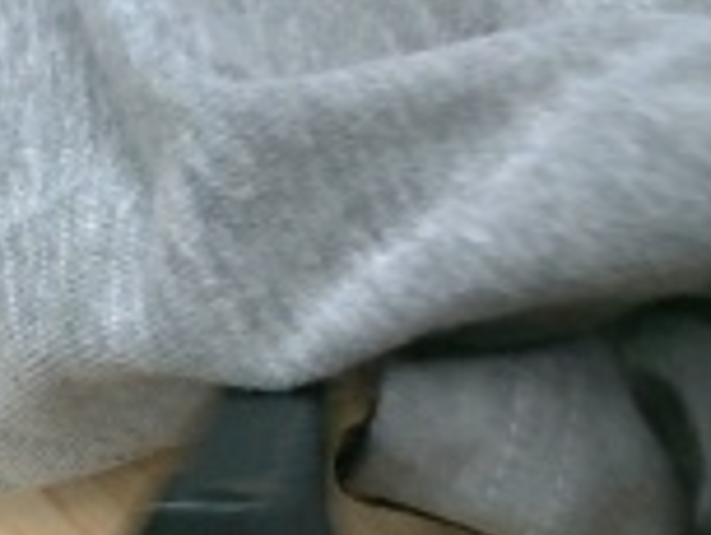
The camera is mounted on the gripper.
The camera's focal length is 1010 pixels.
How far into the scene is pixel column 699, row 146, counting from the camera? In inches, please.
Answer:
about 3.1 inches
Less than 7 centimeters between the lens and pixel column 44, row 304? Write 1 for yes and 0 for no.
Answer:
0
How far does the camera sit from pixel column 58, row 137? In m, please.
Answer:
about 0.100 meters
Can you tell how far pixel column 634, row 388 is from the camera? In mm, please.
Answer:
about 93 millimeters
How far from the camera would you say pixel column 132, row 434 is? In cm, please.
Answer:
about 10.0 centimeters
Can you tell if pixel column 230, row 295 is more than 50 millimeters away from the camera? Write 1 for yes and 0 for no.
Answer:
1
